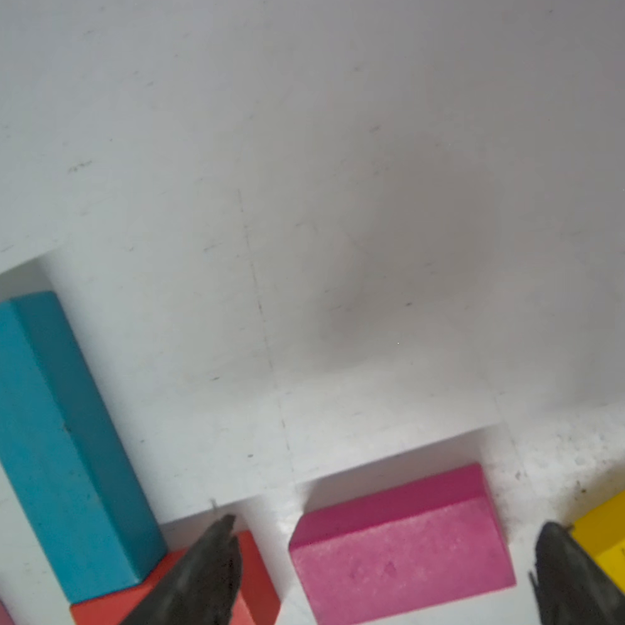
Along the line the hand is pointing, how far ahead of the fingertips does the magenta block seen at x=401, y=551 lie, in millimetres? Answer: 14
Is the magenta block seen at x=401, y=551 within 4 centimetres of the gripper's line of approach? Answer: yes
